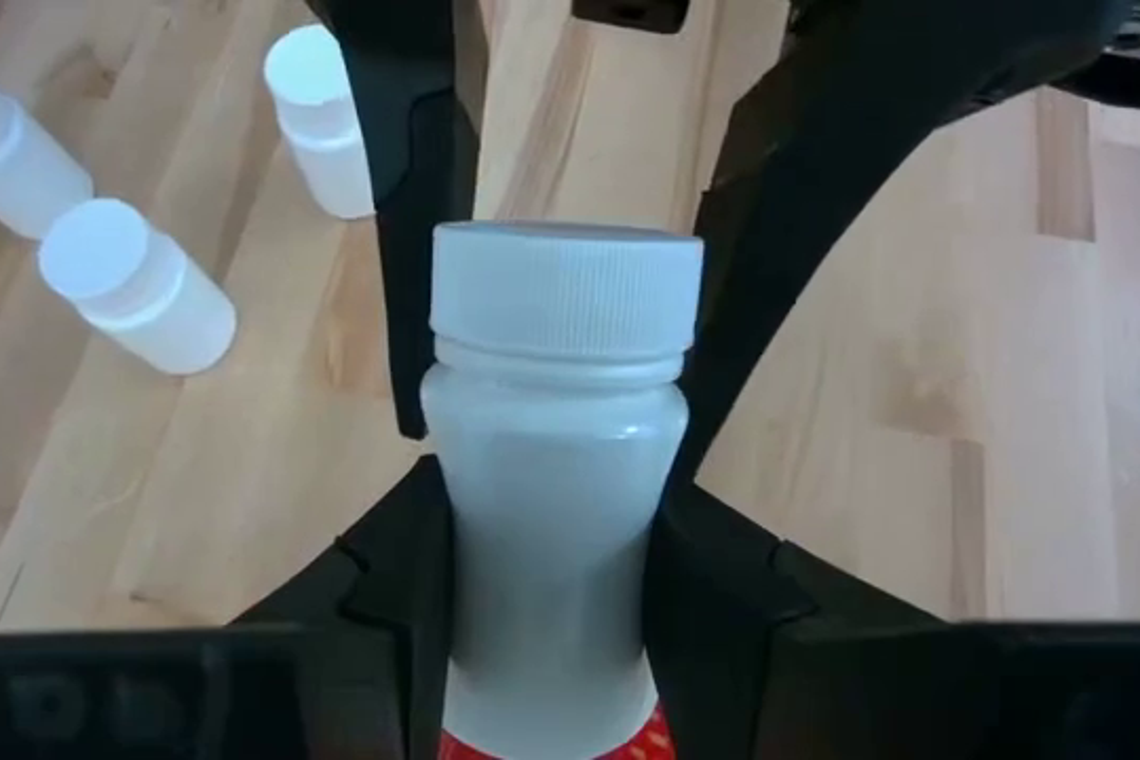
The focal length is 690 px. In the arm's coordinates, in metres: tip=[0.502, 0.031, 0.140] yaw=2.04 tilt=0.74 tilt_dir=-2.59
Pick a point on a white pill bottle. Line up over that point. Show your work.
White pill bottle: pixel (560, 444)
Spot straight below the gripper: (551, 496)
Offset right in the picture ~ 0.000 m
Offset up in the picture ~ -0.001 m
Picture right, in the arm's axes = (cos(yaw), sin(yaw)) = (cos(2.04), sin(2.04)) = (-0.452, 0.892)
Picture up, in the arm's axes = (-sin(yaw), cos(yaw)) = (-0.892, -0.452)
Move = offset right * picture right + offset up * picture up = 0.000 * (-0.452, 0.892) + (-0.001) * (-0.892, -0.452) = (0.001, 0.000) m
Goal = tip + move = (0.502, 0.031) + (0.001, 0.000) = (0.503, 0.031) m
Distance to move = sqrt(0.001**2 + 0.000**2) = 0.001 m
Lined up before moving (within 0.02 m)? 0.001 < 0.02, so yes
